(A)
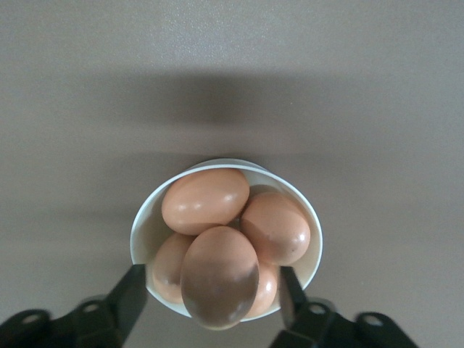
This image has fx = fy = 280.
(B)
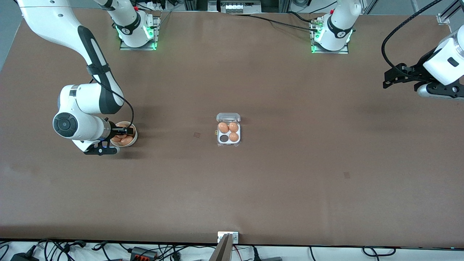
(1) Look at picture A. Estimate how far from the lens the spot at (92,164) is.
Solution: about 19.5 centimeters
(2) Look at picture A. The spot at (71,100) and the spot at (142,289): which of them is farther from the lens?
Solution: the spot at (71,100)
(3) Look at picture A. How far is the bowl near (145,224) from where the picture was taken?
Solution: about 17.6 centimeters
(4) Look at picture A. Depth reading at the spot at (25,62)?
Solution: about 17.1 centimeters
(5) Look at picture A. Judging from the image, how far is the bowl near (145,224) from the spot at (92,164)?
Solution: about 6.1 centimeters
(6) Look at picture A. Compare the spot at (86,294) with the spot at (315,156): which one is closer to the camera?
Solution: the spot at (315,156)
